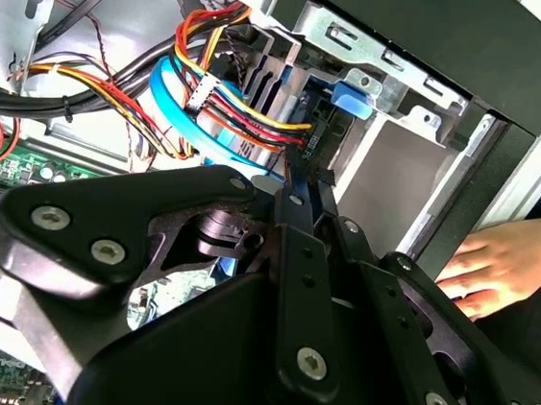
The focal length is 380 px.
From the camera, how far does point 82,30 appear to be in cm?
25.4

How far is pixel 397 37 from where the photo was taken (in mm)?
135

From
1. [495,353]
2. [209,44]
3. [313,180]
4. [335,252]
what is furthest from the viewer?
[209,44]

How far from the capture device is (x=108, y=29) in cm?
25.8

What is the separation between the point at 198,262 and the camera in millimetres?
106

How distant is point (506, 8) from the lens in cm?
13.8

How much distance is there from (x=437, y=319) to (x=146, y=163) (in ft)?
0.78

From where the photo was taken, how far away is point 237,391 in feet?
0.20

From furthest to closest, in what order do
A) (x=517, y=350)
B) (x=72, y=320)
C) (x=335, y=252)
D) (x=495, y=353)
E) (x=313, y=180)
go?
(x=517, y=350), (x=313, y=180), (x=335, y=252), (x=495, y=353), (x=72, y=320)

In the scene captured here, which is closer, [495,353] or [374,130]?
[495,353]

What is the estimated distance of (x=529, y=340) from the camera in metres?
0.54

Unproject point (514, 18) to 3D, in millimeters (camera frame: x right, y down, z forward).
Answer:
(92, -70, 140)

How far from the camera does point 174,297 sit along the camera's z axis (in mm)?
348

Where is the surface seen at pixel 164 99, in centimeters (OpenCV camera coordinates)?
(-4.1, -4.0, 14.7)

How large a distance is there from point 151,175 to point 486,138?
146 mm

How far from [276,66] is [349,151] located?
0.226 feet

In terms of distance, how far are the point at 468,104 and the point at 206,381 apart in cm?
15.2

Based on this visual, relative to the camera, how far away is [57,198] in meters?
0.07

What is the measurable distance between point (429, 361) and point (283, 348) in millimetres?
33

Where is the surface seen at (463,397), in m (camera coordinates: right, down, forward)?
(0.047, 0.048, 0.090)

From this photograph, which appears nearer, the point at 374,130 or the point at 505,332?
the point at 374,130

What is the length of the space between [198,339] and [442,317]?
0.07 metres

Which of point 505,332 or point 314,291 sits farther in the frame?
point 505,332
